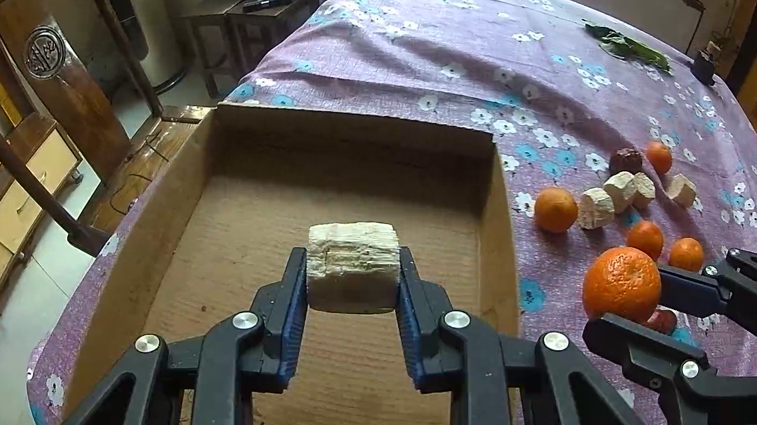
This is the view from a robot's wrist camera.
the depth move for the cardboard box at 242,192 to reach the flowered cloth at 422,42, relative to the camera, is farther
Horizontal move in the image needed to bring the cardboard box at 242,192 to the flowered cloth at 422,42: right.
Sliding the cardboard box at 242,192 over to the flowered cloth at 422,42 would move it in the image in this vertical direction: up.
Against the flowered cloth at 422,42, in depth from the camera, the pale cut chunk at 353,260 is closer.
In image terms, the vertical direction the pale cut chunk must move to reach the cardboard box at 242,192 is up.
